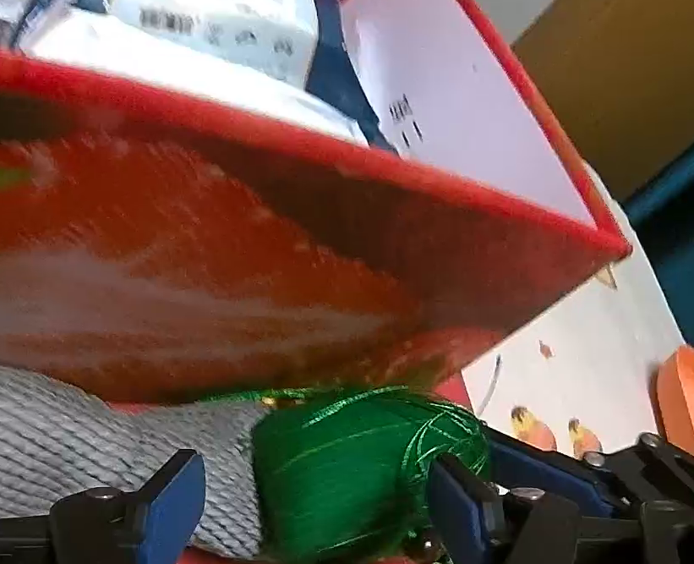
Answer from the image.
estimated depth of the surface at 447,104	270 mm
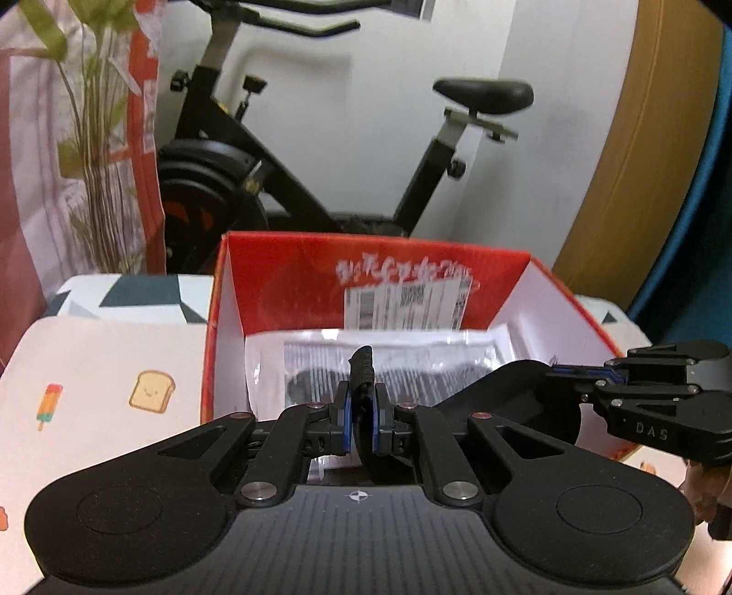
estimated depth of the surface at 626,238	576 mm
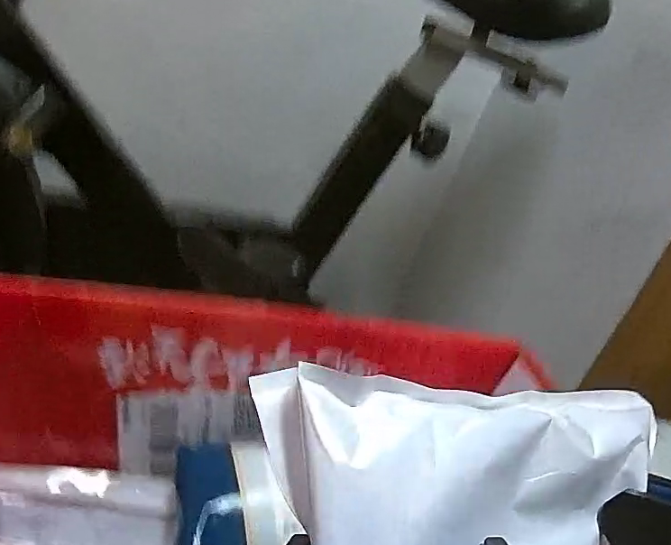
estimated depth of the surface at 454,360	329 mm
